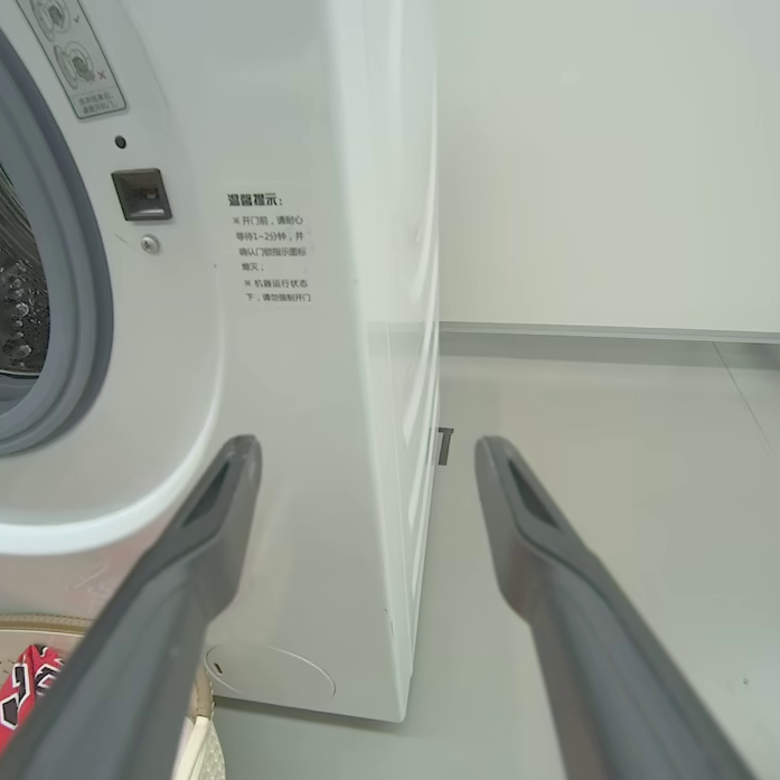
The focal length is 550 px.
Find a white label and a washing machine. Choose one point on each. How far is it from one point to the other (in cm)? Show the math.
White label: at (270, 244), depth ≈ 22.1 cm
Washing machine: at (36, 225), depth ≈ 24.9 cm
Offset across the image ≈ 11.4 cm
Depth offset = 24.9 - 22.1 = 2.8 cm
Straight-line distance = √(offset across the image² + depth offset²) = √(11.4² + 2.8²) = 11.7 cm
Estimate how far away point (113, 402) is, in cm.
31.8
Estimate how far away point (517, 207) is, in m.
0.767
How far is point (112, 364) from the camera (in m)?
0.300
